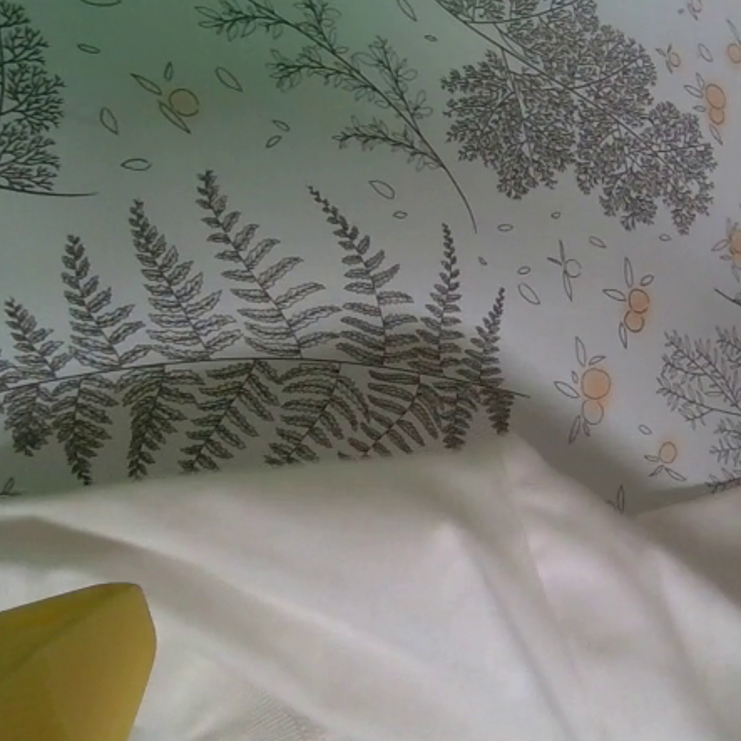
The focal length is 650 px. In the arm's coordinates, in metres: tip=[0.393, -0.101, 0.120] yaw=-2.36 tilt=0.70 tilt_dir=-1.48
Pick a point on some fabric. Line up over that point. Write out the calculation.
Fabric: pixel (669, 206)
Going straight down, the gripper lands at: (343, 539)
Error right in the picture ≈ 0.141 m
Error up in the picture ≈ 0.107 m
Picture right, in the arm's axes = (cos(yaw), sin(yaw)) = (cos(-2.36), sin(-2.36)) = (-0.710, -0.704)
Picture up, in the arm's axes = (-sin(yaw), cos(yaw)) = (0.704, -0.710)
Move = error right · picture right + error up · picture up = 0.141 · (-0.710, -0.704) + 0.107 · (0.704, -0.710) = (-0.025, -0.175) m
Goal = tip + move = (0.393, -0.101) + (-0.025, -0.175) = (0.368, -0.276) m
Length of the move = √((-0.025)² + (-0.175)²) = 0.177 m
Lined up to begin with (within 0.02 m)? 0.177 ≥ 0.02, so no
